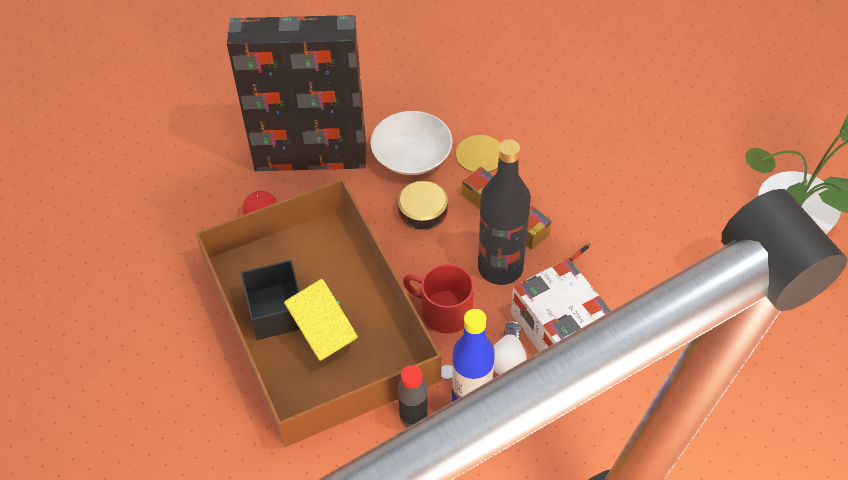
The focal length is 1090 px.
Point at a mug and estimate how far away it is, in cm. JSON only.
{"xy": [444, 292], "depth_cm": 177.9}
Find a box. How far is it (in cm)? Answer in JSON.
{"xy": [299, 91], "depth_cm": 177.7}
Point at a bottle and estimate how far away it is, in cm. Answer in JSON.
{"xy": [412, 396], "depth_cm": 156.2}
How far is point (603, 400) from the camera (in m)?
1.664
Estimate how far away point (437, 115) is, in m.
2.011
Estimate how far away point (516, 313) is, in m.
1.732
